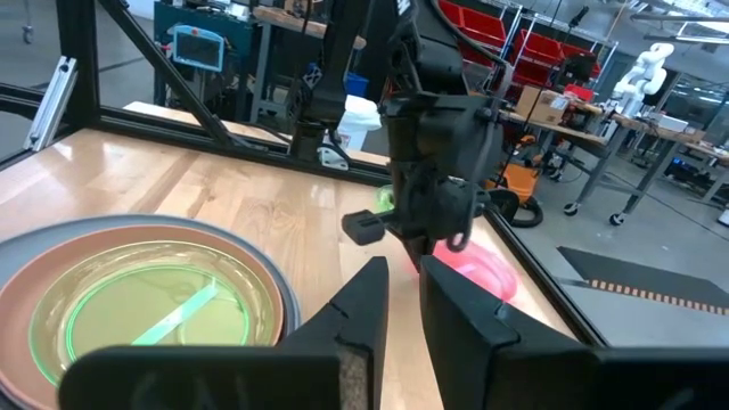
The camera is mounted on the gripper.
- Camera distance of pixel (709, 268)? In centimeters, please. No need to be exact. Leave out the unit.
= 341
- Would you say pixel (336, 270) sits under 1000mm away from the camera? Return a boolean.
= true
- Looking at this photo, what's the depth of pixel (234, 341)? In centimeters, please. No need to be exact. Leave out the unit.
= 28
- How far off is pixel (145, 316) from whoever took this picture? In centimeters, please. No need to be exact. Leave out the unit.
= 27
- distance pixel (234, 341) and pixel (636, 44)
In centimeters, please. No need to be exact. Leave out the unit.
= 619
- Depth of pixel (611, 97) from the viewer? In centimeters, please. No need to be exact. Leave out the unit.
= 326
